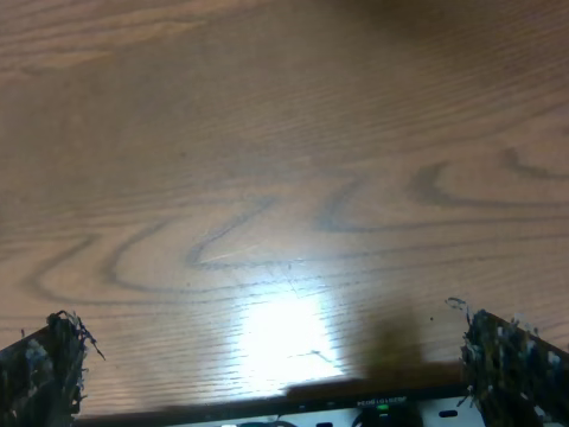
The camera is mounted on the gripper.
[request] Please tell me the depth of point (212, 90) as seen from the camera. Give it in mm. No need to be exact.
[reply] 371 mm
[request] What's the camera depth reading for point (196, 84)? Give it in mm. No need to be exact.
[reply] 373 mm
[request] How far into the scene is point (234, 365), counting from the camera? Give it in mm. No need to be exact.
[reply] 397 mm
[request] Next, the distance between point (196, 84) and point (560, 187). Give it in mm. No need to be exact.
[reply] 343 mm
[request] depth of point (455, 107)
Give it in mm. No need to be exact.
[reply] 347 mm
